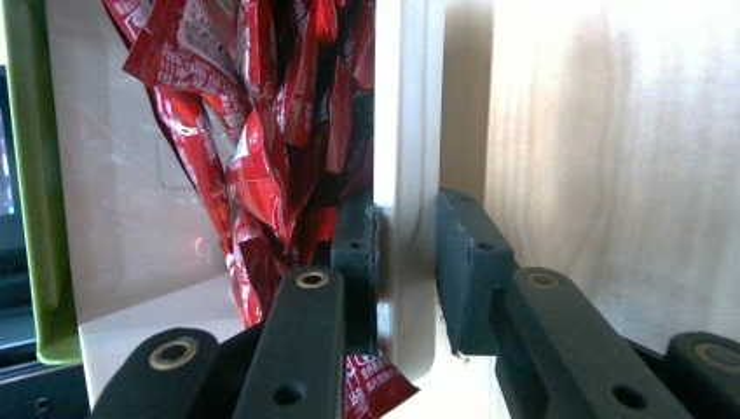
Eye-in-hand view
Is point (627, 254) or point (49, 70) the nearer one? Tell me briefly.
Point (627, 254), I think.
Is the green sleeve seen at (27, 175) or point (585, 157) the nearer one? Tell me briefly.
Point (585, 157), I think.
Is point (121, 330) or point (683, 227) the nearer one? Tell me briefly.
Point (683, 227), I think.
